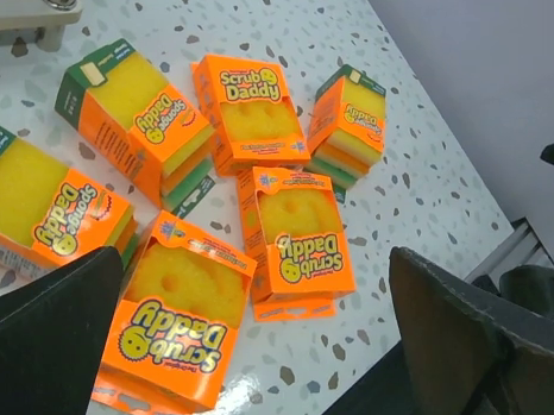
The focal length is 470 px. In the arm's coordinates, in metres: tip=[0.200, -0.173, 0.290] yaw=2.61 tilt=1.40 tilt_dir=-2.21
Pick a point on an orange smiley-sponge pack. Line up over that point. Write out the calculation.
Orange smiley-sponge pack: at (174, 331)
Going straight down, the gripper lands at: (82, 366)
Error right in the picture ≈ 0.056 m
Error up in the picture ≈ 0.026 m
Picture right, in the arm's axes = (cos(yaw), sin(yaw)) = (cos(2.61), sin(2.61)) = (-0.862, 0.507)
Picture up, in the arm's axes = (-sin(yaw), cos(yaw)) = (-0.507, -0.862)
Move = error right × picture right + error up × picture up = 0.056 × (-0.862, 0.507) + 0.026 × (-0.507, -0.862) = (-0.061, 0.006) m
New position = tip + move = (0.200, -0.173) + (-0.061, 0.006) = (0.139, -0.167) m
Length of the move = √((-0.061)² + 0.006²) = 0.061 m
Lined up to begin with (within 0.02 m)? 0.061 ≥ 0.02, so no
